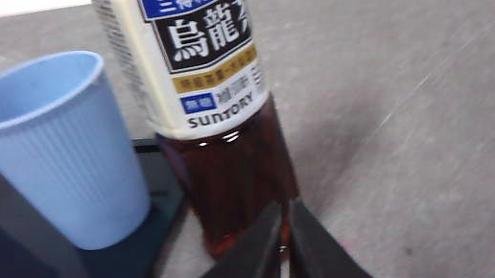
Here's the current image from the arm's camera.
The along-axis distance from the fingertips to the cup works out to 0.097 m.
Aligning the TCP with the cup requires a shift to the left.
